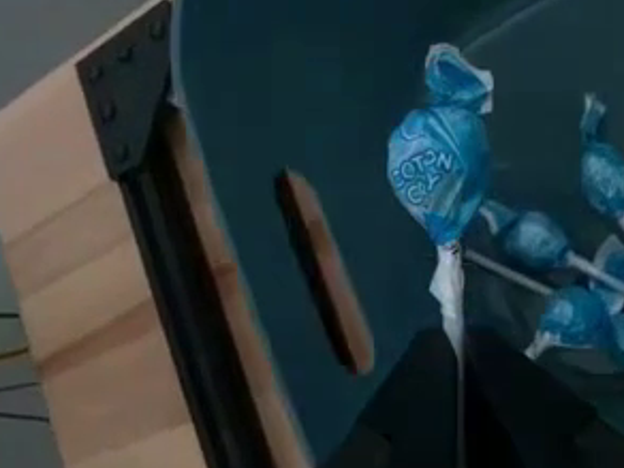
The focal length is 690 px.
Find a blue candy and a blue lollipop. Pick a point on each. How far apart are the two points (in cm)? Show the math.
Blue candy: at (439, 142), depth ≈ 11.6 cm
Blue lollipop: at (610, 176), depth ≈ 22.5 cm
Offset in the image plane ≈ 6.6 cm
Depth offset = 22.5 - 11.6 = 10.9 cm
Straight-line distance = sqrt(offset in the image plane^2 + depth offset^2) = sqrt(6.6^2 + 10.9^2) = 12.7 cm
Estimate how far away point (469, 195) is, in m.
0.117
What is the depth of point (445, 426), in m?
0.073
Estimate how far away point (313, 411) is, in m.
0.163
